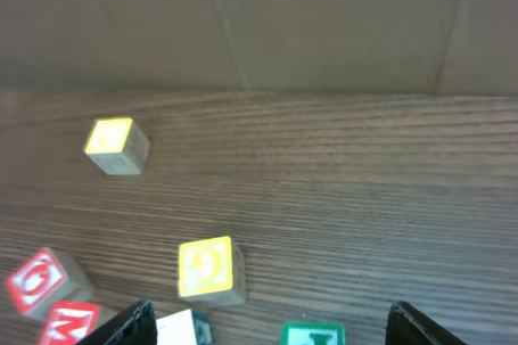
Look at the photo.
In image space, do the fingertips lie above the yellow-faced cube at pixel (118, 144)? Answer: nope
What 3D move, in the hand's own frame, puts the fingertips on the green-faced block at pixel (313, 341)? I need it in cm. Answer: 2.0 cm to the right, 6.3 cm down, 5.2 cm forward
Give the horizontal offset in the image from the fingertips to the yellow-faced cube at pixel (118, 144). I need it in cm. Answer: 10.6 cm to the left
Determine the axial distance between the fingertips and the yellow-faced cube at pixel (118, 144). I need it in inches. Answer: approximately 6.9 in
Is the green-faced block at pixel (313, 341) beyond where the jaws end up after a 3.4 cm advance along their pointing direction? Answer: yep
